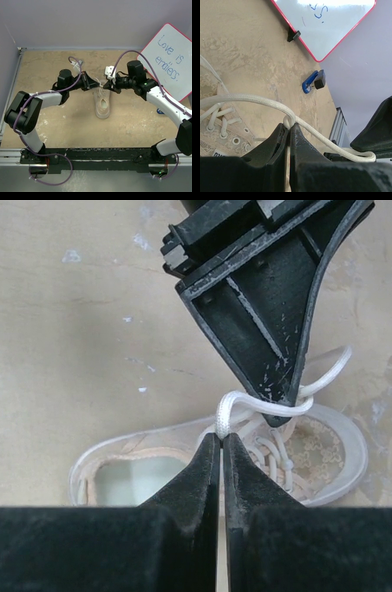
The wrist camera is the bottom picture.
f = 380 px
Going straight from the shoe near x=324, y=448 to point x=14, y=448 covers 10 inches.
Going straight from point x=110, y=420 to point x=206, y=307 covers 7 inches.
Going straight from point x=32, y=209 to point x=253, y=475 covers 16 inches.
Going straight from point x=113, y=453 to point x=226, y=309 covers 7 inches.
Measured from the camera, the shoe near x=324, y=448 is 12 inches away.
Point x=206, y=307 has a depth from the camera of 7 inches.
